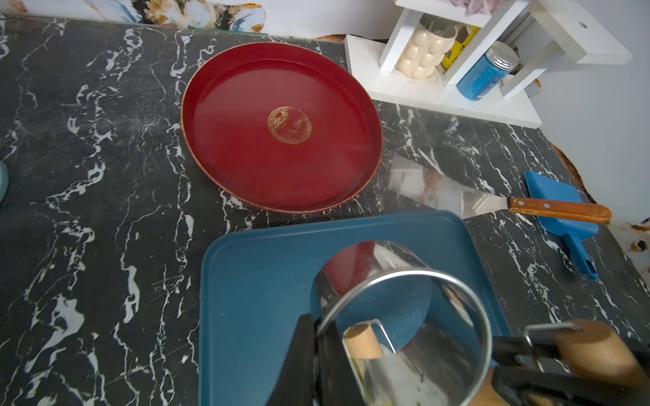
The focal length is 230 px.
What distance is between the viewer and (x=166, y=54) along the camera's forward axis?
364 mm

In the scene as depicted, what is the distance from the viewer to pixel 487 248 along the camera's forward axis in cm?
36.7

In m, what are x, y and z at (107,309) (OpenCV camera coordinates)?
(-0.210, 0.104, 0.226)

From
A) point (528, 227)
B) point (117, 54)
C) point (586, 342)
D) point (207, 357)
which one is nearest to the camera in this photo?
point (586, 342)

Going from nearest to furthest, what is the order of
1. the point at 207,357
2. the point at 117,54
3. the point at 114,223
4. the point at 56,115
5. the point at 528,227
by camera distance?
1. the point at 207,357
2. the point at 114,223
3. the point at 56,115
4. the point at 117,54
5. the point at 528,227

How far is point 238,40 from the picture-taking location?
41.3 cm

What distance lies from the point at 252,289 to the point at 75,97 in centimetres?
33.6

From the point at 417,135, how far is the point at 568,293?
0.345 metres

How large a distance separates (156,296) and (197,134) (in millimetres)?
197

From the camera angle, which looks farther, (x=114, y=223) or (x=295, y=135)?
(x=295, y=135)

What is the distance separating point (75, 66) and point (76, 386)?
0.373 meters

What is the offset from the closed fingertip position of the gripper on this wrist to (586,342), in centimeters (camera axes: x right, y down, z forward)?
(17.4, 3.7, 5.2)

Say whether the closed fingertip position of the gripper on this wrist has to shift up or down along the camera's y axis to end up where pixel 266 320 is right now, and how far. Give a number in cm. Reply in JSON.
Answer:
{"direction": "down", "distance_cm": 7.8}

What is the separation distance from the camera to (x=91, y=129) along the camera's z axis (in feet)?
0.952

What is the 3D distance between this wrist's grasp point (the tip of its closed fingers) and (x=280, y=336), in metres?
0.185

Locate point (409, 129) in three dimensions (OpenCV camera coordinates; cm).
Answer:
(17.4, -12.3, 43.4)

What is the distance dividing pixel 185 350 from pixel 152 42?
1.400 ft

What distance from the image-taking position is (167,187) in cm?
28.6

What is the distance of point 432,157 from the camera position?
0.419 m

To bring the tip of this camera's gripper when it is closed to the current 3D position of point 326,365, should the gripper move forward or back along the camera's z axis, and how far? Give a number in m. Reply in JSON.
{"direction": "back", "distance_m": 0.028}

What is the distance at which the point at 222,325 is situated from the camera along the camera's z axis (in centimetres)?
24.2

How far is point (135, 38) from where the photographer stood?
0.361 meters

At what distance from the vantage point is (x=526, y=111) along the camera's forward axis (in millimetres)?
532

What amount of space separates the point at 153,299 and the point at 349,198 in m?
0.249

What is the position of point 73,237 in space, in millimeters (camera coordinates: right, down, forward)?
(-262, 40, 242)

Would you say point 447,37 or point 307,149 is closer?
point 307,149

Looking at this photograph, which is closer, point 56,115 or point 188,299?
point 188,299
